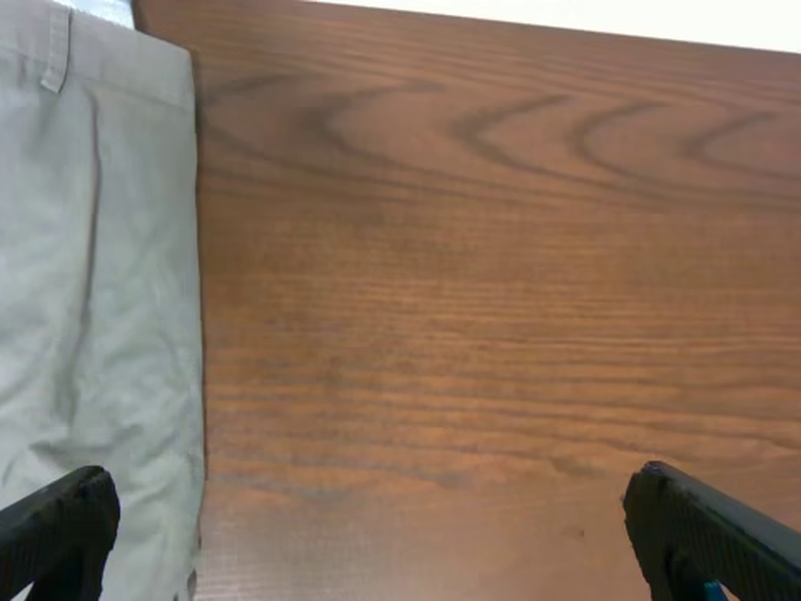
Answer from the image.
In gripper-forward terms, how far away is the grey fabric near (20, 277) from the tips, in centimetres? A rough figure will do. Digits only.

19

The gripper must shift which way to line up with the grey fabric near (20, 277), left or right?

left

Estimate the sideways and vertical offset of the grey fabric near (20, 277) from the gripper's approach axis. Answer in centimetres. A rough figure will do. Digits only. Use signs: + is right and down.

[-18, 4]

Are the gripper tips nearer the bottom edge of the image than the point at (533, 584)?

no

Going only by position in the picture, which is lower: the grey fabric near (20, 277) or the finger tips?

the finger tips

